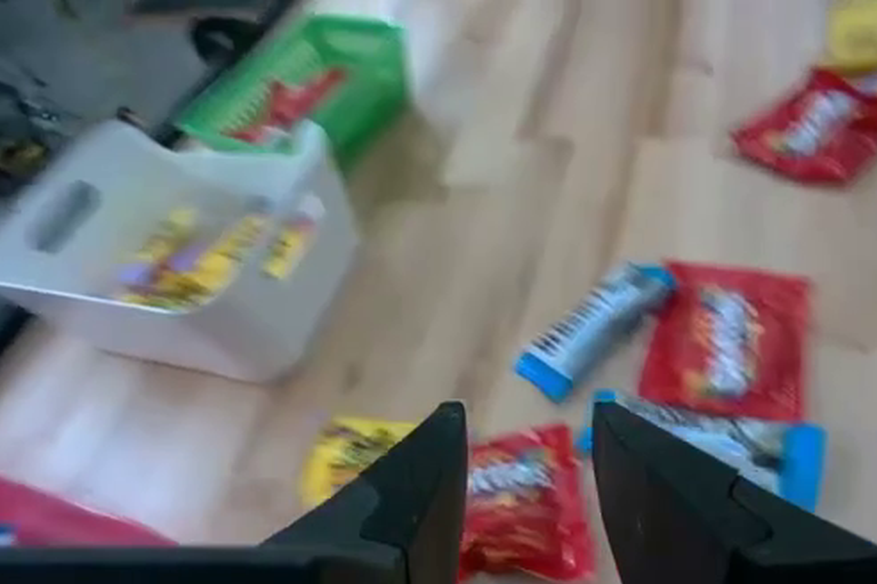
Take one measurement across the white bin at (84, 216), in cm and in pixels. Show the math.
Real size: about 21.5 cm
Edges: (20, 196), (346, 267)
Size in pixels = sqrt((346 - 20)^2 + (267 - 196)^2) = 334 px
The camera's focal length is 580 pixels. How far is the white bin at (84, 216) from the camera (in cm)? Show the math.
Distance = focal length * real size / size in pixels = 580 * 21.5 / 334 = 37.3 cm
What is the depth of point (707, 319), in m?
0.279
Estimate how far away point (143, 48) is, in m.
3.019
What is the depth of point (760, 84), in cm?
37.6
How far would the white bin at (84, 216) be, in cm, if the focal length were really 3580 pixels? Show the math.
Distance = focal length * real size / size in pixels = 3580 * 21.5 / 334 = 230.4 cm
